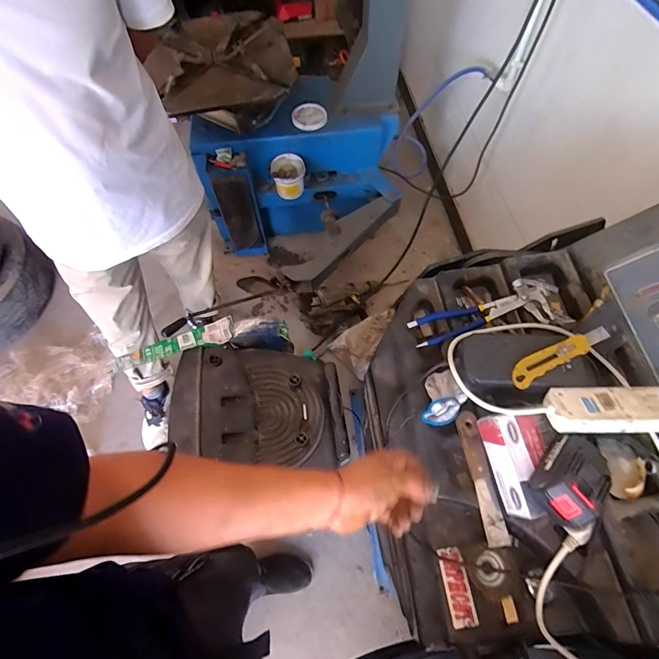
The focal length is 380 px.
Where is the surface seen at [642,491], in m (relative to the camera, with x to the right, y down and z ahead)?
(0.447, 0.231, 0.542)

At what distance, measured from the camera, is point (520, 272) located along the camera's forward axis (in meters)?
0.712

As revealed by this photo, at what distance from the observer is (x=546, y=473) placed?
1.653 ft

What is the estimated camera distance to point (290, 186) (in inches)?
55.31

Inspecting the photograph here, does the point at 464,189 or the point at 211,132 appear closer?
the point at 211,132

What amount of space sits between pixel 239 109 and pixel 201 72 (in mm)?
189

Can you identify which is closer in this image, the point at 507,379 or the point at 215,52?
the point at 507,379

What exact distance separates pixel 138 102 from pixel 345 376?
105.6 cm

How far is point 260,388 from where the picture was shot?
0.834 metres

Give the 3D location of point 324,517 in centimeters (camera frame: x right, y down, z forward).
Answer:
(-0.5, 20.3, 40.9)

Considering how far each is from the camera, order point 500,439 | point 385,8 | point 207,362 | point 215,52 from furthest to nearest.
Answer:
point 215,52, point 385,8, point 207,362, point 500,439

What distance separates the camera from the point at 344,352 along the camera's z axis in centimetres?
146.0

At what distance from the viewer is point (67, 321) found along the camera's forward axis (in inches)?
62.99

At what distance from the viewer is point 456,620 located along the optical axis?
548 millimetres

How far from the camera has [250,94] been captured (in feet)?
3.918

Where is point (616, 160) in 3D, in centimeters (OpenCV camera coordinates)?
(68.8, -40.6, 91.1)

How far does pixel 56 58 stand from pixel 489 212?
1.348 m

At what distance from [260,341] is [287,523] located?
0.580 meters

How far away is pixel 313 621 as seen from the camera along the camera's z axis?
45.90 inches

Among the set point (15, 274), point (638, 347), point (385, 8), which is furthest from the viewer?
point (15, 274)

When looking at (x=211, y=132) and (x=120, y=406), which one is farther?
(x=120, y=406)

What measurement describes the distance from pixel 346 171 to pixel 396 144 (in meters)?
0.239

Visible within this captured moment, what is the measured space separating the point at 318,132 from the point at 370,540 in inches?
56.24
